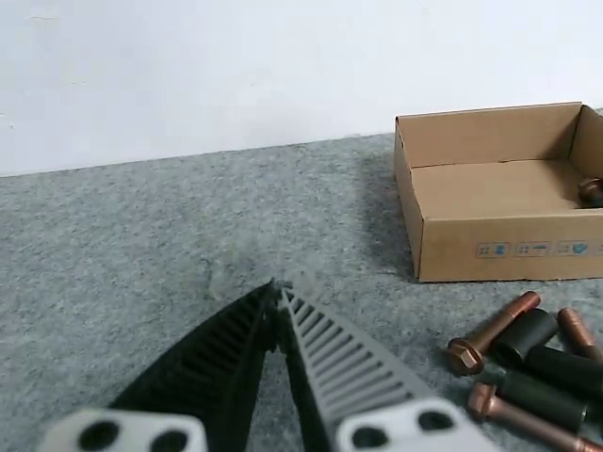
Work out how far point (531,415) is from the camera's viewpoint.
193 mm
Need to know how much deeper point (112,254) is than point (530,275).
81 mm
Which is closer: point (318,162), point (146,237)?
point (146,237)
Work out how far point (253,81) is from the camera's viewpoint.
428 mm
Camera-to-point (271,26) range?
399 mm
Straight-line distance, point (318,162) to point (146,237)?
178 mm
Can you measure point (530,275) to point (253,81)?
307 mm
